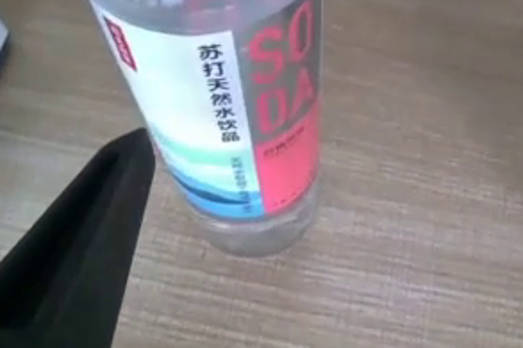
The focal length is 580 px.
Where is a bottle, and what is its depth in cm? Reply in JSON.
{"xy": [216, 52], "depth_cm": 12.4}
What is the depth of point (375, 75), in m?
0.295
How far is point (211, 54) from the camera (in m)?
0.124
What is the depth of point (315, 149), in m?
0.200
